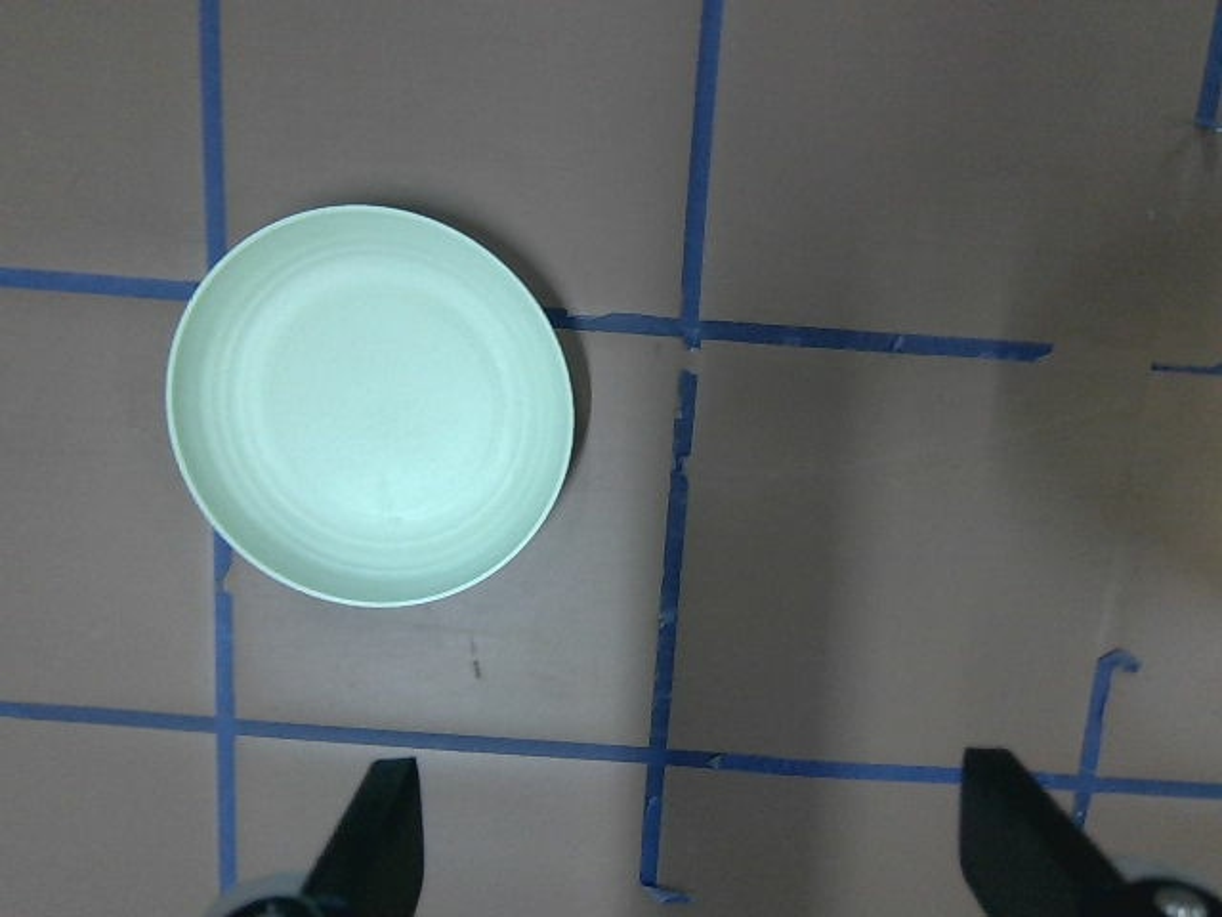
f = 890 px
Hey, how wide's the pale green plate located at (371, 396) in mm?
200 mm
